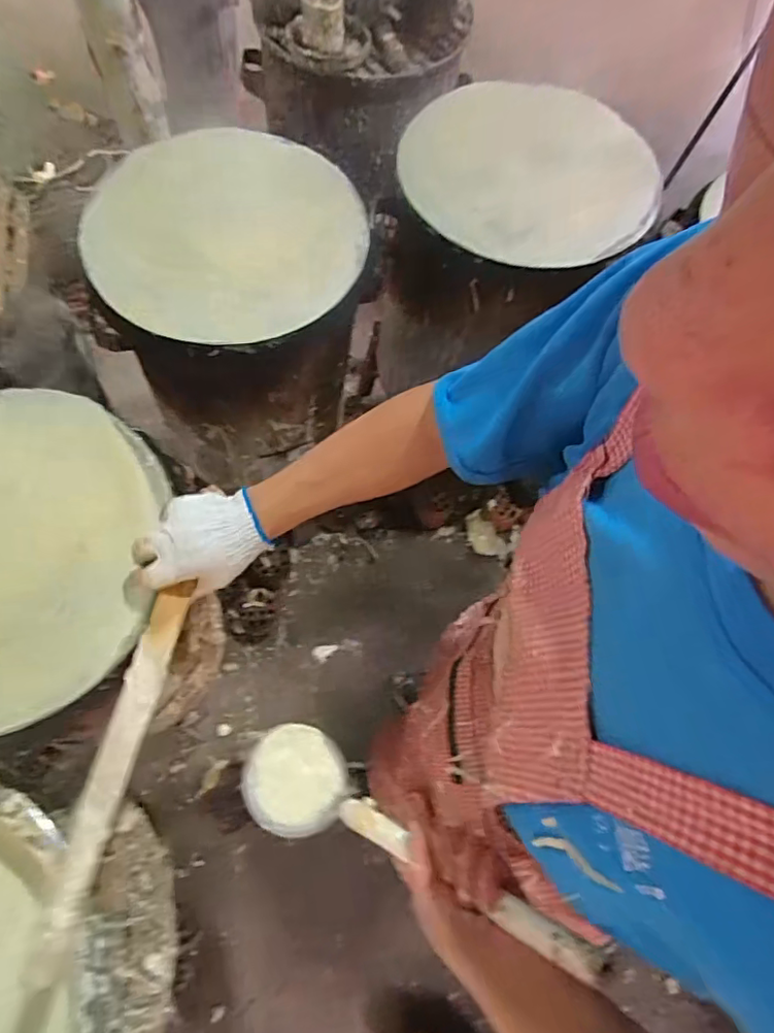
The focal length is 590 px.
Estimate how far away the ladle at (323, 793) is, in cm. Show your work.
Edge pixels: (262, 733), (593, 987)
True size ≈ 33.2 cm
Size in pixels = sqrt((593 - 262)^2 + (987 - 733)^2) = 417 px
Distance from the camera = focal length * true size / size in pixels = 590 * 33.2 / 417 = 47.0 cm
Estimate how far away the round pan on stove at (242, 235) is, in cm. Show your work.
Edge pixels: (78, 232), (371, 232)
True size ≈ 40.2 cm
Size in pixels = 371 - 78 = 293 px
Distance from the camera = focal length * true size / size in pixels = 590 * 40.2 / 293 = 80.9 cm
